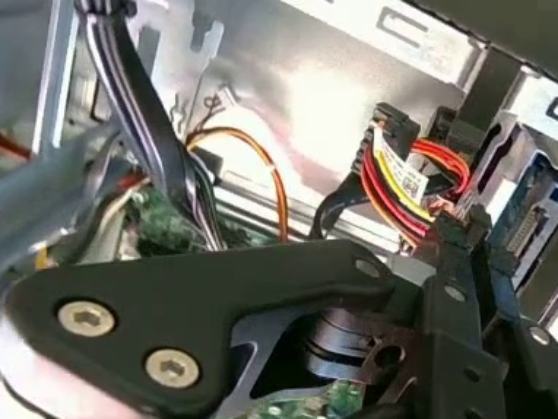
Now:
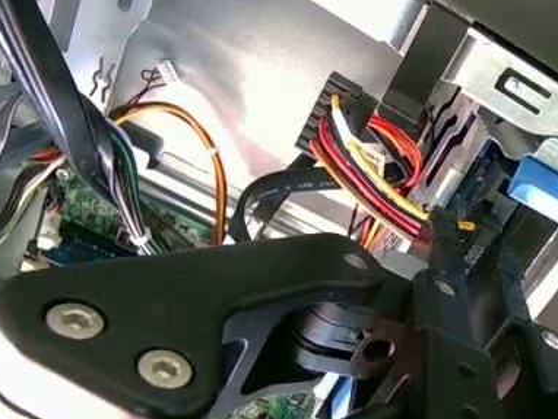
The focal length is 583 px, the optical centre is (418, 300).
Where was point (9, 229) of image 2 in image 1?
[92, 249]
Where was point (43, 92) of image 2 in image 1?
[147, 137]
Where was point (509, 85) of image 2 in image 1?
[557, 111]
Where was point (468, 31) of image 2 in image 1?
[521, 68]
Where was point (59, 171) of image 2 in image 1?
[135, 195]
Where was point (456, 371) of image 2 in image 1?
on the gripper
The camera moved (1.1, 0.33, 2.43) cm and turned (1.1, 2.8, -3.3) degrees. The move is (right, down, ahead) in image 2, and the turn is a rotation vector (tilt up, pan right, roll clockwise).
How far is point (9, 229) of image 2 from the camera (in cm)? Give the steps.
In image 1: (92, 249)
Lens distortion: too large to triangulate
Depth ≈ 29.7 cm
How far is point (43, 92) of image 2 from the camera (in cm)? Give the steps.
In image 1: (147, 137)
Lens distortion: too large to triangulate
Depth ≈ 16.5 cm
